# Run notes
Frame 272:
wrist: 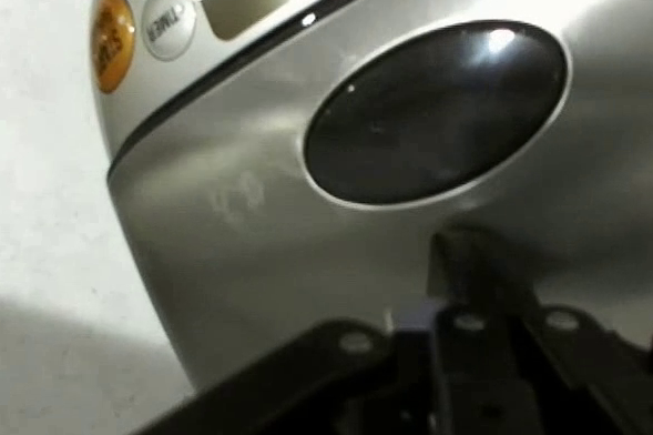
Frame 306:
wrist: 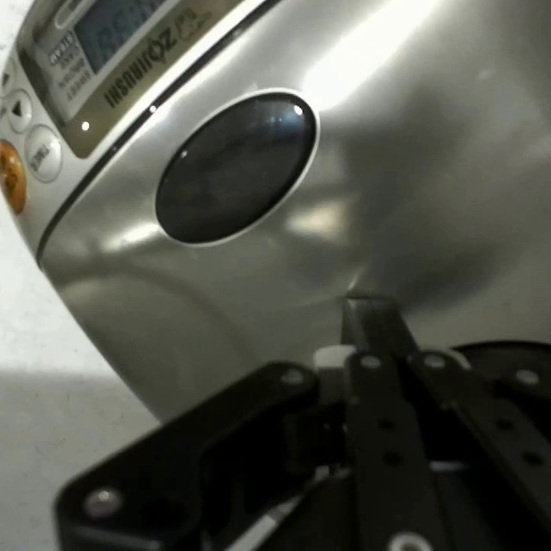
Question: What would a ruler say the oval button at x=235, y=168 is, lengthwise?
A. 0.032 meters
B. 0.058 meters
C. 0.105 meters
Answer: B

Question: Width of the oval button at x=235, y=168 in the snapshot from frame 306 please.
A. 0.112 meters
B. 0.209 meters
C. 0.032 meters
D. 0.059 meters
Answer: C

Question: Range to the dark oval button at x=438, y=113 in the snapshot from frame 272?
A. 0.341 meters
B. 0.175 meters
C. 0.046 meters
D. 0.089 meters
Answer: B

